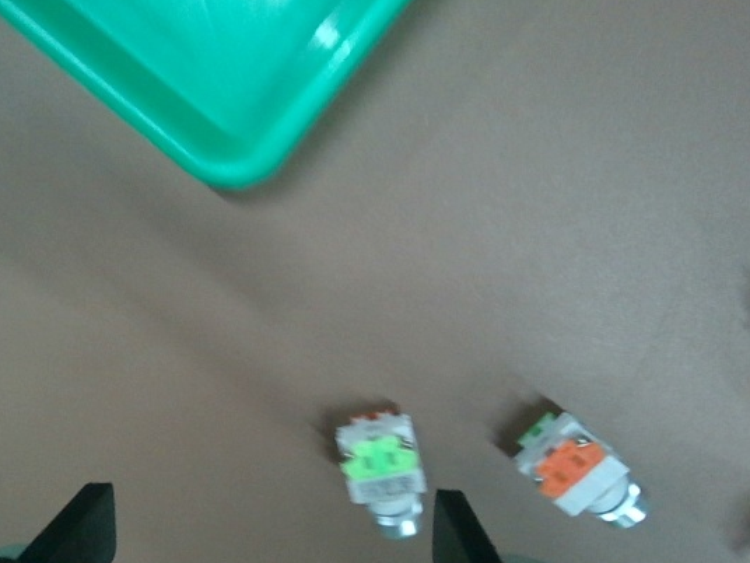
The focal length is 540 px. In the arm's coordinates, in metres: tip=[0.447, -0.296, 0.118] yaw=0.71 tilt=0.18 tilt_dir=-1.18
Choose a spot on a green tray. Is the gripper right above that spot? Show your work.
Green tray: pixel (223, 65)
Where the gripper would land: (303, 372)
Offset right in the picture ≈ -0.031 m
Offset up in the picture ≈ 0.148 m
Picture right, in the arm's axes = (cos(yaw), sin(yaw)) = (cos(0.71), sin(0.71)) = (0.758, 0.652)
Picture up, in the arm's axes = (-sin(yaw), cos(yaw)) = (-0.652, 0.758)
Move = offset right × picture right + offset up × picture up = -0.031 × (0.758, 0.652) + 0.148 × (-0.652, 0.758) = (-0.120, 0.092) m
New position = tip + move = (0.447, -0.296) + (-0.120, 0.092) = (0.327, -0.204) m
Distance to move = √((-0.120)² + 0.092²) = 0.151 m
Lined up (within 0.02 m)? 0.151 ≥ 0.02, so no
